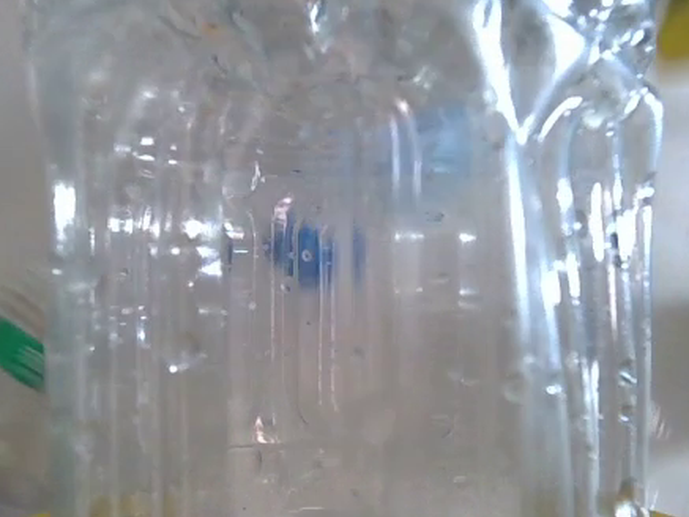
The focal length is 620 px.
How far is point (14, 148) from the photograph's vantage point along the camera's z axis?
365 mm

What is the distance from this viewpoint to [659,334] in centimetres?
30.7

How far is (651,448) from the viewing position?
0.941ft

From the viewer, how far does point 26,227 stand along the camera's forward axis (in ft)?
1.13

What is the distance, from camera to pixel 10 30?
1.313 feet

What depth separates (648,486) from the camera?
0.28 meters

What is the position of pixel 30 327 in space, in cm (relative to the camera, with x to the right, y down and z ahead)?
(-14.6, 3.2, 28.3)

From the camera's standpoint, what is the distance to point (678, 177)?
341 mm

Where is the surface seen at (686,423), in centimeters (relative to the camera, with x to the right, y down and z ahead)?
(16.1, 7.8, 29.1)

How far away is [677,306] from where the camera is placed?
1.027 ft

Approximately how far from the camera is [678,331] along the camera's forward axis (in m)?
0.31

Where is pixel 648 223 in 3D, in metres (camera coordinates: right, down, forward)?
(0.159, -0.018, 0.328)
